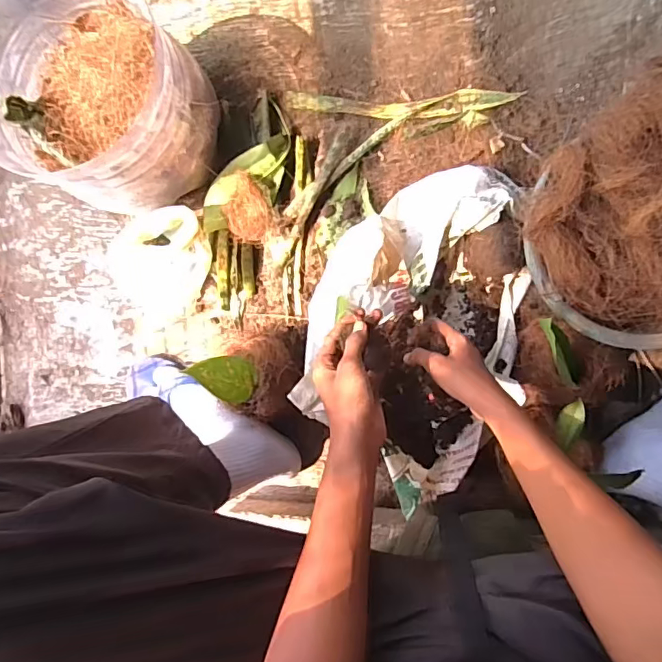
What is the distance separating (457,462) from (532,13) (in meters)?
0.635

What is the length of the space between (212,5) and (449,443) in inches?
29.24

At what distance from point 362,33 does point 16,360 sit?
0.727 metres

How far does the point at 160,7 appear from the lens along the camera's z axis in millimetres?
782

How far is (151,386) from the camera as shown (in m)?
0.754

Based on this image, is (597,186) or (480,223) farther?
(480,223)

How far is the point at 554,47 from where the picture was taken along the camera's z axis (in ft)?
2.313

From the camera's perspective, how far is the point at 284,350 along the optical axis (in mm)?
675

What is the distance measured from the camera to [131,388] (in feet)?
2.502

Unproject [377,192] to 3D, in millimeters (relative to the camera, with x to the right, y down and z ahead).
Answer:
(67, -199, 728)

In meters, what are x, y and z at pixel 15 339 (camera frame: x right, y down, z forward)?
(-0.499, 0.014, 0.809)

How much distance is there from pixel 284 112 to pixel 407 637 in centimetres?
68.2

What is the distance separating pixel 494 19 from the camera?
0.719m

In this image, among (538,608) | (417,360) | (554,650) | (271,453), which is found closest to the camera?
(554,650)

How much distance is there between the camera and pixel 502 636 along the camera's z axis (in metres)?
0.404

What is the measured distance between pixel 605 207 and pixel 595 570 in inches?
13.27

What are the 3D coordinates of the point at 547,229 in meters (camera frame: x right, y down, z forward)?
(0.225, -0.105, 0.523)

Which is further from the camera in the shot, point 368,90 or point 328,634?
point 368,90

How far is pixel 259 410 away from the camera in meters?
0.649

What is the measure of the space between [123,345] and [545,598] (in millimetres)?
649

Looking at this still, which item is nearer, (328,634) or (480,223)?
(328,634)

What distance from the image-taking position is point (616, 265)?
0.519 metres

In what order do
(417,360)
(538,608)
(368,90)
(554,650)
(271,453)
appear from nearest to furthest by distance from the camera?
(554,650)
(538,608)
(417,360)
(271,453)
(368,90)
